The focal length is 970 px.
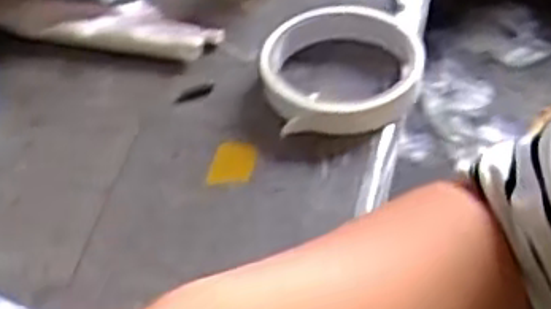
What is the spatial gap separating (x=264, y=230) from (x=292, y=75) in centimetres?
10.4

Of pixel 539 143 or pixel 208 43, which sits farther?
pixel 208 43

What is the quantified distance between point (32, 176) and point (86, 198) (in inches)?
1.29

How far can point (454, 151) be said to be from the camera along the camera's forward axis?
1.414m

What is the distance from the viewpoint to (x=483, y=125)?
1.455 m

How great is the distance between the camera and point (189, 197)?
0.481 m

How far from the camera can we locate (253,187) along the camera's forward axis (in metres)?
0.484

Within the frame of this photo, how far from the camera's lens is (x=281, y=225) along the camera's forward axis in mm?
474

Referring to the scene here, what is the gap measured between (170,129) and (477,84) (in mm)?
1046

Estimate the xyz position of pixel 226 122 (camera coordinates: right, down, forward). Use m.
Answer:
(-0.026, -0.017, 0.519)

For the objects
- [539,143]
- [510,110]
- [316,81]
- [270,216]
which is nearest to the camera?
[539,143]

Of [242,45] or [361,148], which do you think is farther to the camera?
[242,45]

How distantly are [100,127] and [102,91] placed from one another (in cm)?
2.6

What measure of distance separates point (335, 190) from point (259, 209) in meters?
0.040

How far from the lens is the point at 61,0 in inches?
22.25

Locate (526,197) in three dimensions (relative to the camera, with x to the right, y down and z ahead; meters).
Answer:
(0.091, 0.015, 0.347)

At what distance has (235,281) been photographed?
295 millimetres

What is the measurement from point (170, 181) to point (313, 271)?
0.607 feet

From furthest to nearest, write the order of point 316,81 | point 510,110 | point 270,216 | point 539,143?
point 510,110 > point 316,81 > point 270,216 > point 539,143

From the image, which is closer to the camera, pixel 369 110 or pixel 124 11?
pixel 369 110

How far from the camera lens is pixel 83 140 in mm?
518

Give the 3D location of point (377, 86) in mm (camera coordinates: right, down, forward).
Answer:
(54, -37, 521)

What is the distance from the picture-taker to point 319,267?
1.054 ft
